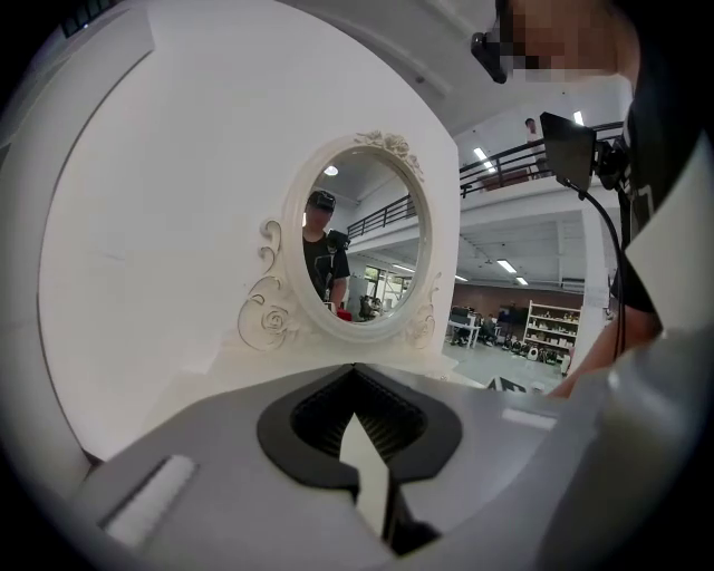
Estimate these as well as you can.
Need the farther of the point at (x=391, y=325) and the point at (x=508, y=289) from the camera. Answer: point at (x=508, y=289)
Looking at this photo, is the point at (x=421, y=392) or the point at (x=302, y=164) farther from where the picture was taken? Answer: point at (x=302, y=164)
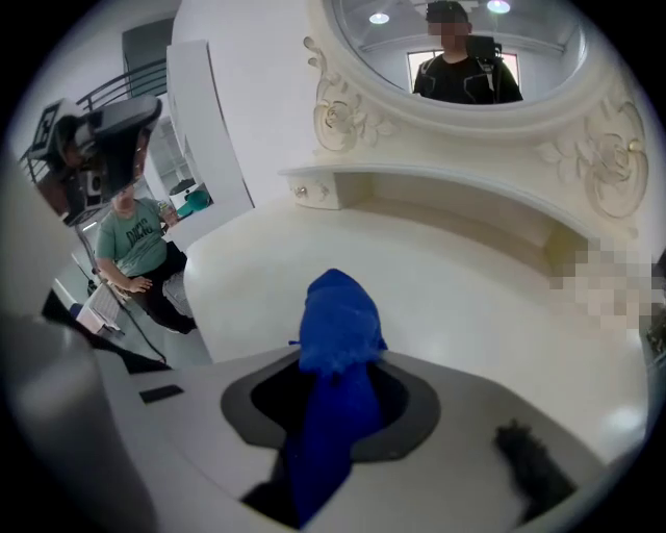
Need the farther of the cloth at (x=337, y=323) and the point at (x=210, y=351) from the camera. Answer: point at (x=210, y=351)
Looking at this photo, is the tabletop at (x=447, y=301) or the low raised shelf at (x=416, y=193) farther from where the picture was taken? Answer: low raised shelf
